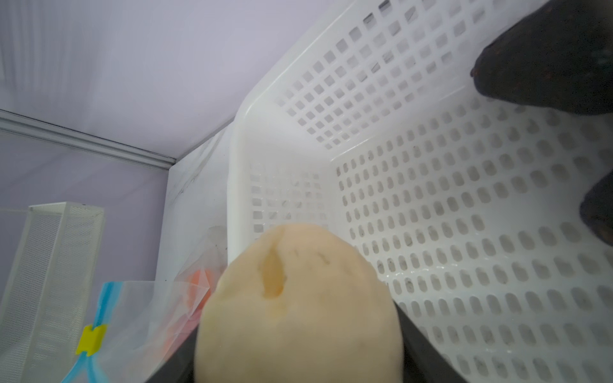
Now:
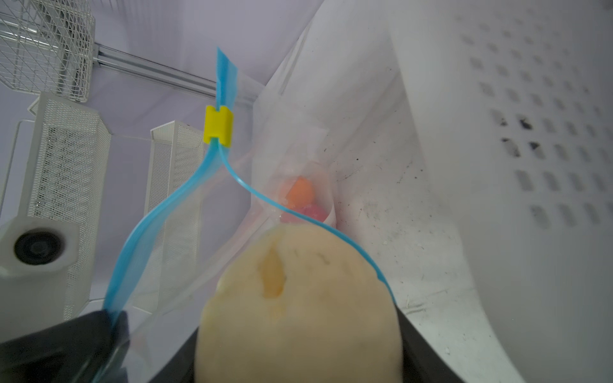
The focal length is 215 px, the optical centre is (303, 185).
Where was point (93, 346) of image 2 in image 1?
moved
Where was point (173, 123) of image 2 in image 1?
[64, 203]
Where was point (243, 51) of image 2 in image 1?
[160, 129]
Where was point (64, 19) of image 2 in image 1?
out of view
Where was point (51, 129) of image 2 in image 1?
out of view
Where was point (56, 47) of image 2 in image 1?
out of view
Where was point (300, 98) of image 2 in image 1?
[211, 190]
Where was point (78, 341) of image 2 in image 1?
moved
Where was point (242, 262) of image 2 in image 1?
moved
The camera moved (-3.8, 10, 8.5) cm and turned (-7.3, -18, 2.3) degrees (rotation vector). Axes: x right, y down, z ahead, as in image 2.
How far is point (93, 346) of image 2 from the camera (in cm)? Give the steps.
Same point in image 1: it moved, so can't triangulate
Depth by eye ~ 7.6 cm
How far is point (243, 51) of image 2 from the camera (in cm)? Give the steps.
Same point in image 1: (160, 129)
Lens distortion: small, but non-square pixels can throw off triangulation
Depth by eye ~ 48.3 cm
